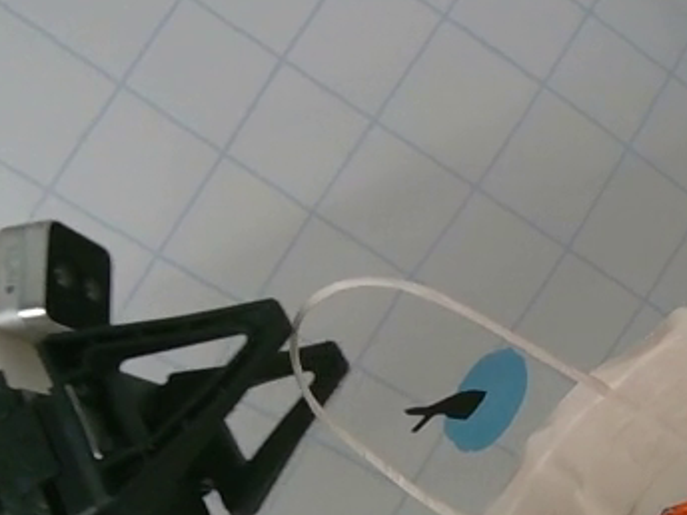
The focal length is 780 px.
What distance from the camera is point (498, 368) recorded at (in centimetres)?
57.4

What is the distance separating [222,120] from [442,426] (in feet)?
0.866

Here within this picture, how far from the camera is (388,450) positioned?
0.563 meters

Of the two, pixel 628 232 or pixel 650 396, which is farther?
pixel 628 232

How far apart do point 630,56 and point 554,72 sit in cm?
6.5

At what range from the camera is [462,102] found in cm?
57.7

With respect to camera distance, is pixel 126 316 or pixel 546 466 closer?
pixel 546 466

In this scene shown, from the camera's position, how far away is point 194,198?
0.554m

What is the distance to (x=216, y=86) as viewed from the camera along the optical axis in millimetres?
558

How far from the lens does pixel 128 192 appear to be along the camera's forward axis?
550 millimetres

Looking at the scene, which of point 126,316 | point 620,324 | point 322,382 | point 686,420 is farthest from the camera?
point 620,324

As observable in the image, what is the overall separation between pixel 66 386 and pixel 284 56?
35.2cm

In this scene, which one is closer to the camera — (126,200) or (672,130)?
(126,200)

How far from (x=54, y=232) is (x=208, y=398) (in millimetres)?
102

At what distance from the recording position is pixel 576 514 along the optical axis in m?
0.282

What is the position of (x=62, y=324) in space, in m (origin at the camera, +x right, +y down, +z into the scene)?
(-0.104, 0.026, 0.312)

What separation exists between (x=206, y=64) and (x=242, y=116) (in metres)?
0.040

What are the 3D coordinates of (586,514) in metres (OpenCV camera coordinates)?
(0.092, 0.098, 0.282)

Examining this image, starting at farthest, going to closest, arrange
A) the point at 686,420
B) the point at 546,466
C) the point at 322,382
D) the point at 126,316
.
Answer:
1. the point at 126,316
2. the point at 322,382
3. the point at 546,466
4. the point at 686,420

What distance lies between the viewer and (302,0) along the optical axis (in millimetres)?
565

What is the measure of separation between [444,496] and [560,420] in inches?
12.18

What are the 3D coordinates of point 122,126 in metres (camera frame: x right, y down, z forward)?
(-0.141, -0.084, 0.550)

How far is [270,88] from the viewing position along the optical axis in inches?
22.10
